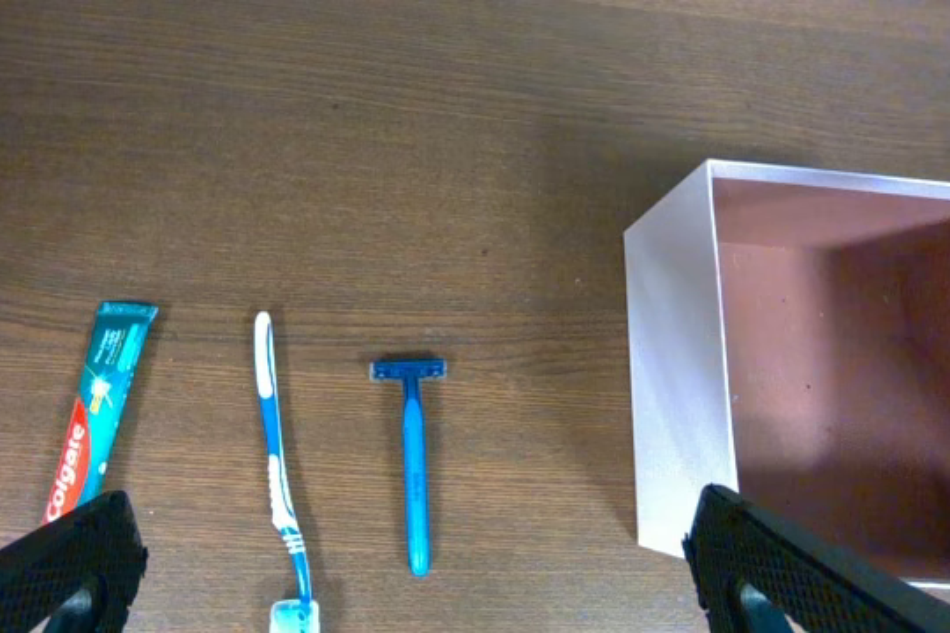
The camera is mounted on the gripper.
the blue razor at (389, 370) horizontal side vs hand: Left.
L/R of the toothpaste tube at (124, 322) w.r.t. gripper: Left.
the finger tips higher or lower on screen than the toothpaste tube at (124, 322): Lower.
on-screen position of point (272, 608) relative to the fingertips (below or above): Below.
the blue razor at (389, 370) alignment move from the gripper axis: Left by 1 inch; down by 4 inches.
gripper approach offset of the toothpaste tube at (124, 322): 8 inches.
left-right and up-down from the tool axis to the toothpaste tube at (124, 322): Left by 6 inches; down by 3 inches.
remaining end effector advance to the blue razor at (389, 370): 8 inches.
